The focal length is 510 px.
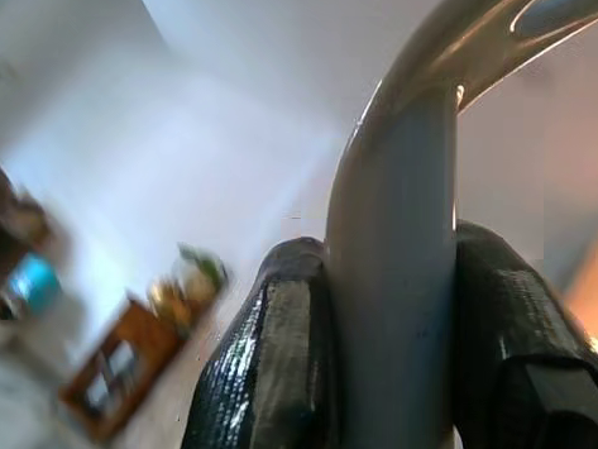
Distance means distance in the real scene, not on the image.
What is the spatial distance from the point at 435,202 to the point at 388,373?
27mm

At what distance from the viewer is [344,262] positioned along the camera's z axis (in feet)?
0.254

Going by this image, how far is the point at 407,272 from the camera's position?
75 mm

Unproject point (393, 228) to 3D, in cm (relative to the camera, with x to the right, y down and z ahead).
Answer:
(1.4, 0.1, 7.6)

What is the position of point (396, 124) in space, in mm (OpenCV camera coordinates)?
(14, -15, 75)

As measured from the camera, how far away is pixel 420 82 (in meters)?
0.073

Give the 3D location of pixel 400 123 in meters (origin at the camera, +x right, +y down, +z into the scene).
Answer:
(0.015, -0.015, 0.075)

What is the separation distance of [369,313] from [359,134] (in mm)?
27

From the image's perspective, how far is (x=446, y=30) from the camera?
68 millimetres

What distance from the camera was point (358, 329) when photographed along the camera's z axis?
77 millimetres

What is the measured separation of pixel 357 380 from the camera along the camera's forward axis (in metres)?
0.078

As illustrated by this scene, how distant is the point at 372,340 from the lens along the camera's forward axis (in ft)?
0.250

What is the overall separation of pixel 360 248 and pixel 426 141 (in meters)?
0.019

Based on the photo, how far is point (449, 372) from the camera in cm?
7.6

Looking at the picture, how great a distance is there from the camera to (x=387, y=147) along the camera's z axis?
7.6 centimetres
